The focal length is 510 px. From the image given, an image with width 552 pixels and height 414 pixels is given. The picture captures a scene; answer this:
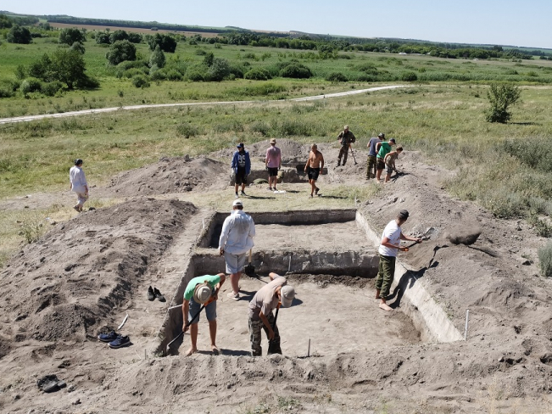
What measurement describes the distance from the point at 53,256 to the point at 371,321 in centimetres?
626

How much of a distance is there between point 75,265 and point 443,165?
12540 millimetres

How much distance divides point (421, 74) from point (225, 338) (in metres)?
67.6

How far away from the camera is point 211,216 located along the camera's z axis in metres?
12.7

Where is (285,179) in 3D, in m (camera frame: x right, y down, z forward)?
(0.33, -0.98, 18.09)

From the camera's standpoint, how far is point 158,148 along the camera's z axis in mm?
23644

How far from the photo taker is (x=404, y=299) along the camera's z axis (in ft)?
30.4

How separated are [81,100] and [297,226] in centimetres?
3404

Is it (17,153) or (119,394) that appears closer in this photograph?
(119,394)

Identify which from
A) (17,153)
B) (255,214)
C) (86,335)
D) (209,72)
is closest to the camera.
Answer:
(86,335)

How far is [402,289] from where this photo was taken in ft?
31.2

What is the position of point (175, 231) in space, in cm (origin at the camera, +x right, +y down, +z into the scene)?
(-232, 56, 1176)

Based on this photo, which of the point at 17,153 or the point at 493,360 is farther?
the point at 17,153

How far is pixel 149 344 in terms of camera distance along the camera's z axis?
24.0 feet

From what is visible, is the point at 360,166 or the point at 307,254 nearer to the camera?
the point at 307,254

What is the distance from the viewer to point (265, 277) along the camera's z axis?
1051cm

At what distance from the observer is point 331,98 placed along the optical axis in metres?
43.4

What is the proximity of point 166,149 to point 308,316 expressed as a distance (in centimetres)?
1604

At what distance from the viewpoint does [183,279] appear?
943cm

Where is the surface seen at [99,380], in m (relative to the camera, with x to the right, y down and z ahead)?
(-2.19, 2.16, 6.36)

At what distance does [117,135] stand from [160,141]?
347 centimetres

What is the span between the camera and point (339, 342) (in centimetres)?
814

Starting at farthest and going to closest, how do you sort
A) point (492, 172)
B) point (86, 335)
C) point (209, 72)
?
point (209, 72) > point (492, 172) > point (86, 335)
